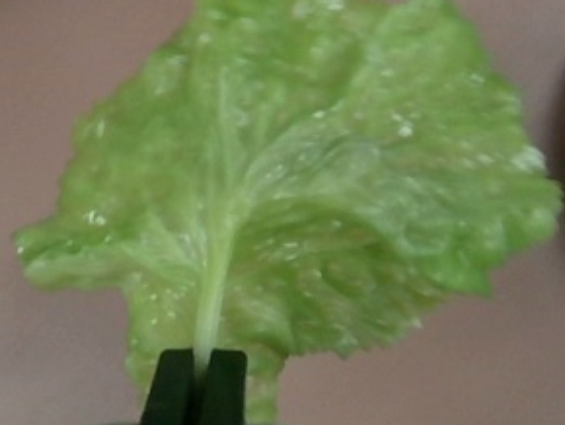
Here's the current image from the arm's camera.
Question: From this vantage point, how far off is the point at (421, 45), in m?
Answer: 0.180

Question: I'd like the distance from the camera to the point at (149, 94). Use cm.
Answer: 18.8

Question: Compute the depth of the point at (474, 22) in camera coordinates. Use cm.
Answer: 37.8

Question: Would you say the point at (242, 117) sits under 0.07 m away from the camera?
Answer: No

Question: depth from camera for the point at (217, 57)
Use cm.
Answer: 18.4

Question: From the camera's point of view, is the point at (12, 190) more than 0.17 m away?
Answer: Yes

